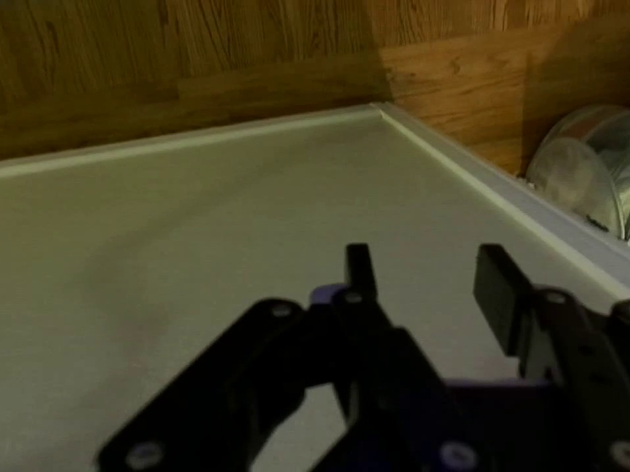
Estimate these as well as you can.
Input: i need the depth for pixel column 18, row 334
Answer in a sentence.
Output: The camera depth at pixel column 18, row 334 is 53 centimetres.
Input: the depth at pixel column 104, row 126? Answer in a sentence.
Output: The distance from the camera to pixel column 104, row 126 comes out to 129 centimetres.
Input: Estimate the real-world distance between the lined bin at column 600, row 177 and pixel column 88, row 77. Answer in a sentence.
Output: Pixel column 88, row 77 lies at a distance from the lined bin at column 600, row 177 of about 130 centimetres.
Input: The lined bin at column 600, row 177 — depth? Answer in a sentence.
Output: The estimated depth of the lined bin at column 600, row 177 from the camera is 115 centimetres.
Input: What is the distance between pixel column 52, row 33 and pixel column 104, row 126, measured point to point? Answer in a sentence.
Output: The segment joining pixel column 52, row 33 and pixel column 104, row 126 has a length of 24 centimetres.
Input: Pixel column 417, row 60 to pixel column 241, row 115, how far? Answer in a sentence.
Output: The 3D distance between pixel column 417, row 60 and pixel column 241, row 115 comes to 50 centimetres.
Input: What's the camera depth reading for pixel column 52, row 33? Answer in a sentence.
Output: Relative to the camera, pixel column 52, row 33 sits at a depth of 119 centimetres.
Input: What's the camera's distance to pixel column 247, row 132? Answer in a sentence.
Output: Pixel column 247, row 132 sits 124 centimetres from the camera.
